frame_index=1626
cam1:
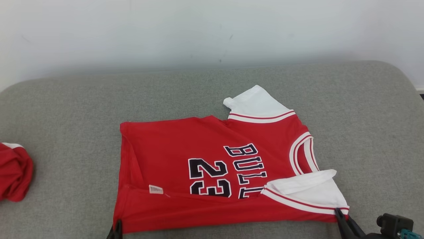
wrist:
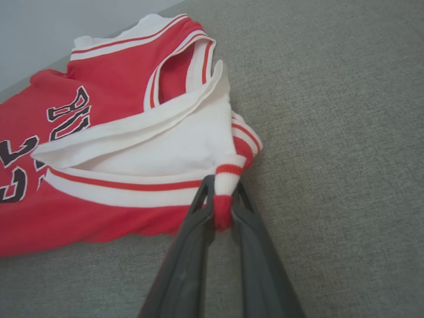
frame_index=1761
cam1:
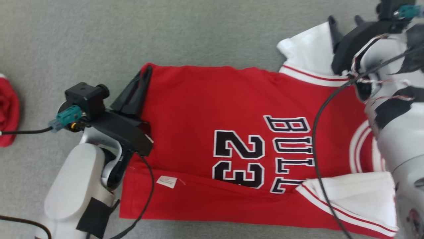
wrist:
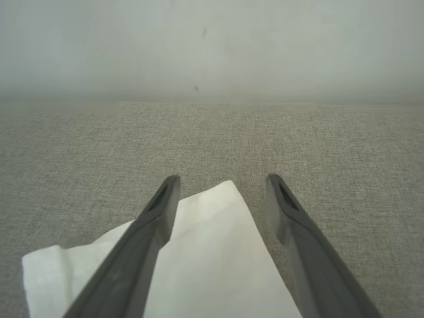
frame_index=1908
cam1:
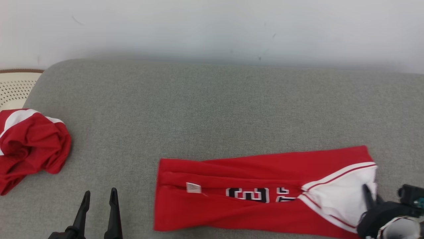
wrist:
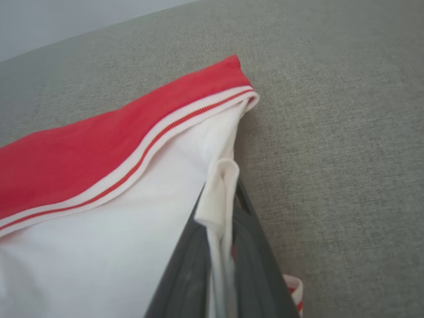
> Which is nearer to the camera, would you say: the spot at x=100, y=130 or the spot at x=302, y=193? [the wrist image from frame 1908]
the spot at x=302, y=193
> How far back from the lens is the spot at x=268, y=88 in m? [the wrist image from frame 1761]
0.295 meters
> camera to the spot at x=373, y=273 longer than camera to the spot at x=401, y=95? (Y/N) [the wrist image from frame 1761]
N
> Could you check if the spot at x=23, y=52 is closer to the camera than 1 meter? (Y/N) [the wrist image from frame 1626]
Y
